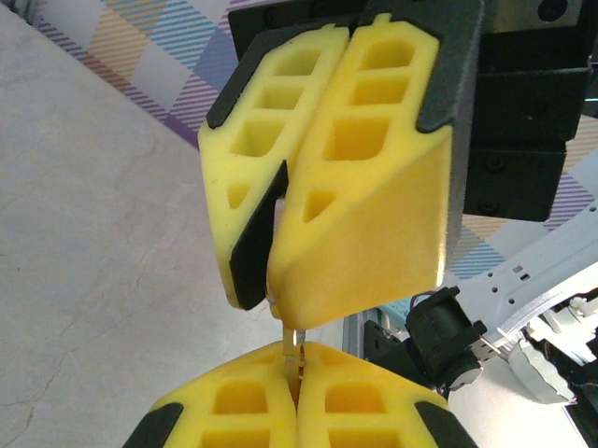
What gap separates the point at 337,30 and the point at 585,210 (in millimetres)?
384

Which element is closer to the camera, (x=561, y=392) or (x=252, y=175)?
(x=252, y=175)

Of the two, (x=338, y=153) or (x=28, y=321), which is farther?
(x=28, y=321)

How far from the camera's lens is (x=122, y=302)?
12.54 inches

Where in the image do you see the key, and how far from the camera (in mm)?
[295, 337], 72 mm

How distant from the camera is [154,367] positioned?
29.5 cm

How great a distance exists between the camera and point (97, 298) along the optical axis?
307mm

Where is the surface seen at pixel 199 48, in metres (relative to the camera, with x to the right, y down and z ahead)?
(-0.161, -0.303, 0.622)

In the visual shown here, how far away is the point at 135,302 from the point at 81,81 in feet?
1.285

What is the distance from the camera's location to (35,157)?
0.376 meters

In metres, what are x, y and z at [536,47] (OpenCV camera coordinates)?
(0.063, -0.046, 0.094)

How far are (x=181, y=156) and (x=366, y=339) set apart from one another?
1.255ft

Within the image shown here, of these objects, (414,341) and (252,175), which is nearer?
(252,175)

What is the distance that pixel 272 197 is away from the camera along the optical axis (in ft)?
0.207

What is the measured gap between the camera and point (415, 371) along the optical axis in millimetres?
410

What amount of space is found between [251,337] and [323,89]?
345 mm

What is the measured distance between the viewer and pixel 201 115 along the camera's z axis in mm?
671

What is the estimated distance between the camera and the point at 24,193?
0.337 meters
